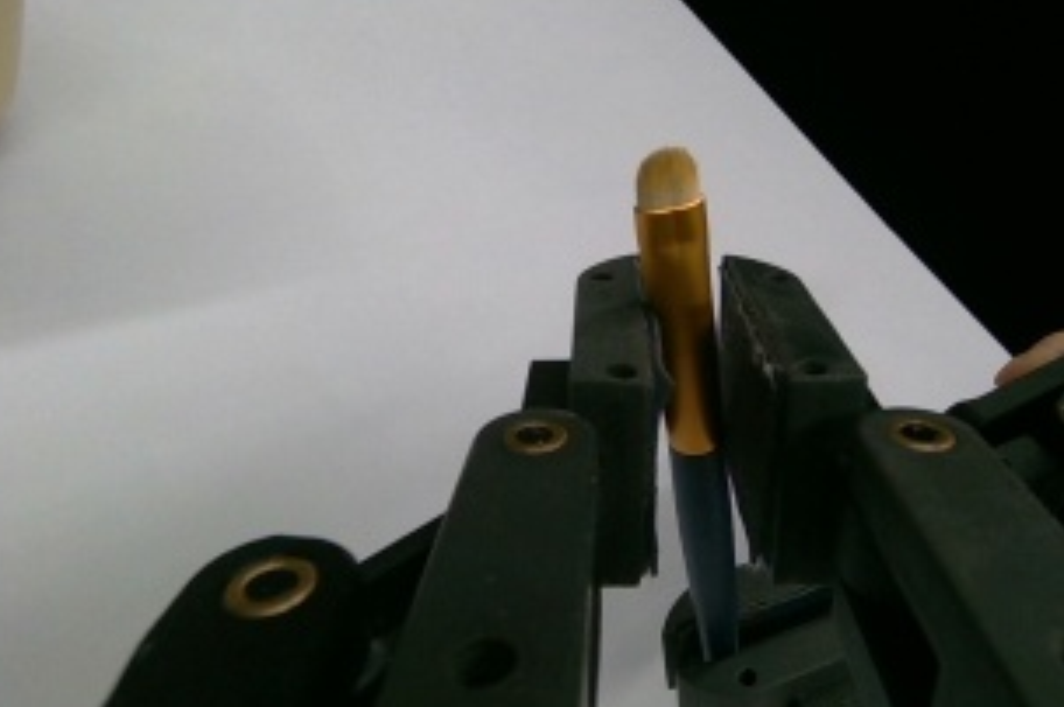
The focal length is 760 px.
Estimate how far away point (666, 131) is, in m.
0.392
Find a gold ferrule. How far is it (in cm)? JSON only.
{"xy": [673, 229], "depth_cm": 9.5}
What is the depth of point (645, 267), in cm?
9.8
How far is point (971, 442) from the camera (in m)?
0.072
